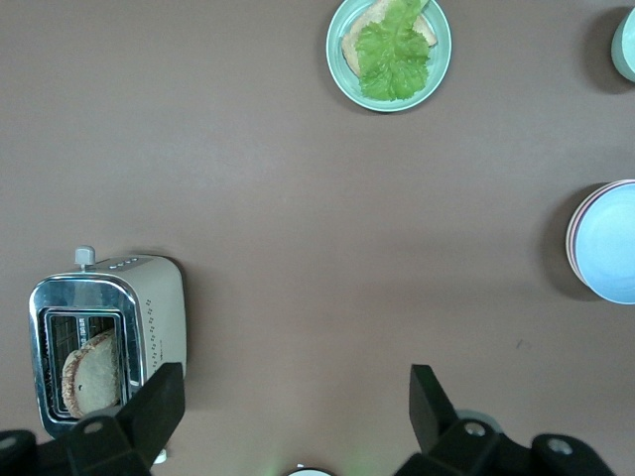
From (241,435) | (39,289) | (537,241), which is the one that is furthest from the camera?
(241,435)

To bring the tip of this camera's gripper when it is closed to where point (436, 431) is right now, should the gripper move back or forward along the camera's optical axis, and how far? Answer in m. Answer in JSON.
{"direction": "back", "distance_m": 0.049}

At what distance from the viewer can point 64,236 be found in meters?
0.674

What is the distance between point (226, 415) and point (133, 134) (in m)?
0.531

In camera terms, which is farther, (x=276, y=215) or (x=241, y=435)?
(x=241, y=435)

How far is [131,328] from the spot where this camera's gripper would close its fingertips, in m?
0.430

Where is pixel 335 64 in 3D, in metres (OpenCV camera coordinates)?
(0.025, -0.287, 0.619)

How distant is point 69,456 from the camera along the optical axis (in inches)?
3.74

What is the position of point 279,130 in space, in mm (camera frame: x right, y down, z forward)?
(-70, -189, 649)

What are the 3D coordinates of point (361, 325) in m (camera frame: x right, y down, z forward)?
(0.074, 0.150, 0.690)

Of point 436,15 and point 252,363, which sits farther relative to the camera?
point 252,363

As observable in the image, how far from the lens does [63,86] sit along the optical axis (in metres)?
0.642

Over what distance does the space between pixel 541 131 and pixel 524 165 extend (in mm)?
62

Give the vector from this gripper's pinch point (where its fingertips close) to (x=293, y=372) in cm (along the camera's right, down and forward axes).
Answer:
(-4.0, 17.6, 53.9)

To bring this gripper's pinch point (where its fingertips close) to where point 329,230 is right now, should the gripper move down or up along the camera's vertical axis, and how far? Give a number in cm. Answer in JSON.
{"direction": "up", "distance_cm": 8.3}

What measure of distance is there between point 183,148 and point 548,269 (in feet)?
2.200

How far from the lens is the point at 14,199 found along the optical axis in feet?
2.187

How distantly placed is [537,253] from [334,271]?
357mm

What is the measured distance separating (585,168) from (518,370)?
1.236ft

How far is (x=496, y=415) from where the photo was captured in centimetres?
71.1

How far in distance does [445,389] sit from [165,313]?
1.674 feet

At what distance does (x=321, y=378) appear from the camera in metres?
0.704

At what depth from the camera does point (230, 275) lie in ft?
2.234

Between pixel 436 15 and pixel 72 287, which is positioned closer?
pixel 72 287

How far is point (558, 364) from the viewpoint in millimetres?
698

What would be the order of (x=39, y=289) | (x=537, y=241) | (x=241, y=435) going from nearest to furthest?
(x=39, y=289), (x=537, y=241), (x=241, y=435)

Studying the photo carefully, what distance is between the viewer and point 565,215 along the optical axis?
0.663m
